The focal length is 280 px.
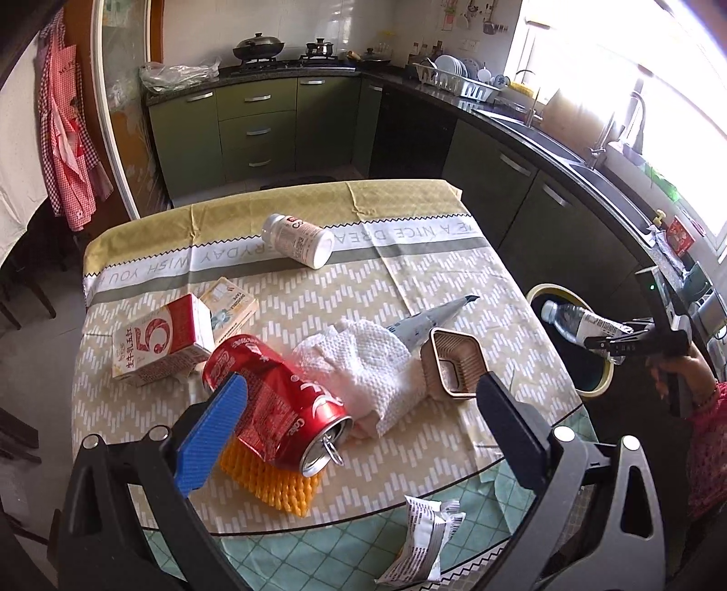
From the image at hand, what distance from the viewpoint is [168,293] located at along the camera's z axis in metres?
0.284

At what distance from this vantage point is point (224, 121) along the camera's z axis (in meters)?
1.226

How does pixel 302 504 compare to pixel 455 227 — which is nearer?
pixel 302 504

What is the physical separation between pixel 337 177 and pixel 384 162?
1.588ft

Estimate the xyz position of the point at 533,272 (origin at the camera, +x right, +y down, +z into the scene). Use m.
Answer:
(0.567, -0.085, 0.790)

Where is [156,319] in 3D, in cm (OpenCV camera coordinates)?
(-18.6, 2.0, 20.6)

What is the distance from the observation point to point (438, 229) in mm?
412

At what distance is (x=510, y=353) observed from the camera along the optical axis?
0.949ft

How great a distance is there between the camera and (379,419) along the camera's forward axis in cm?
20.4

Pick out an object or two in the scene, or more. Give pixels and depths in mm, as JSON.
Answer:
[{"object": "table", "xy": [409, 282], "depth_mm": 338}, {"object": "milk carton", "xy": [159, 341], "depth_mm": 196}, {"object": "brown plastic tray", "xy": [454, 363], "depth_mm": 273}, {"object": "white bottle", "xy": [298, 240], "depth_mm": 304}, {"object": "crumpled paper towel", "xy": [363, 363], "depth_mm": 236}, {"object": "crushed red cola can", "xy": [277, 400], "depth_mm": 166}]

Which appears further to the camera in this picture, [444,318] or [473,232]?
[473,232]

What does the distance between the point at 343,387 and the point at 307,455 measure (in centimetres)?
7.4

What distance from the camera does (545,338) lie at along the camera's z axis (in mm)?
307

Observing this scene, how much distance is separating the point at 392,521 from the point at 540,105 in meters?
1.611

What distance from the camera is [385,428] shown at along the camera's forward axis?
8.51 inches

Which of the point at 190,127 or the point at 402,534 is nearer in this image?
the point at 402,534

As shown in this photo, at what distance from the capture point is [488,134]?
0.765 metres

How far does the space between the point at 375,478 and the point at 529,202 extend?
86.2 centimetres
